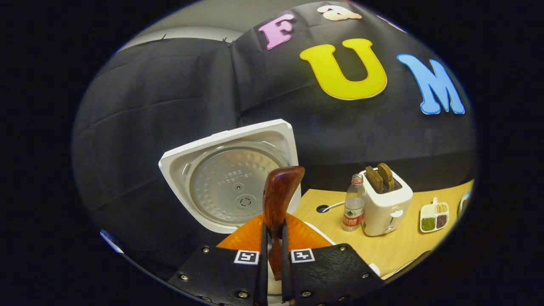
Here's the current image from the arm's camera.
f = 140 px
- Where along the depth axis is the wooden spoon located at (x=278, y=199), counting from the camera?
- Along the camera's viewing axis, the wooden spoon located at (x=278, y=199) is 9.5cm out.
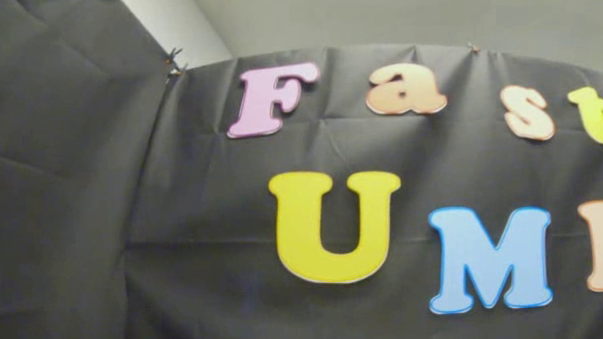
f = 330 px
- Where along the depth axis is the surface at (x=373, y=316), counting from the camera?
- Along the camera's viewing axis, the surface at (x=373, y=316) is 70.7cm out.
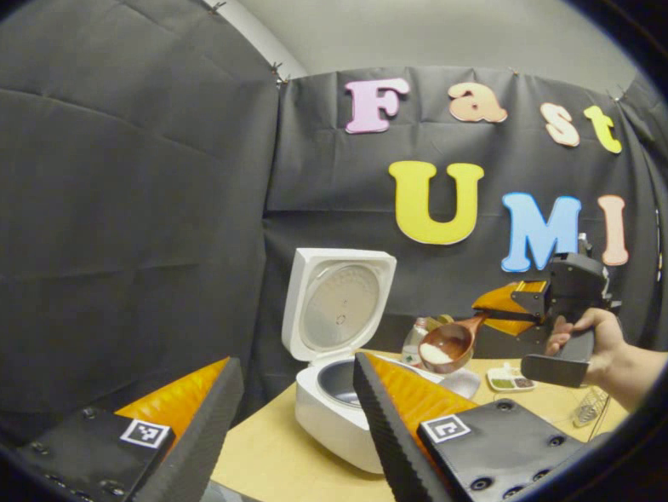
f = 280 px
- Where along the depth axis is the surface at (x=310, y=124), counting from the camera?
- Along the camera's viewing axis, the surface at (x=310, y=124) is 112.8cm out.
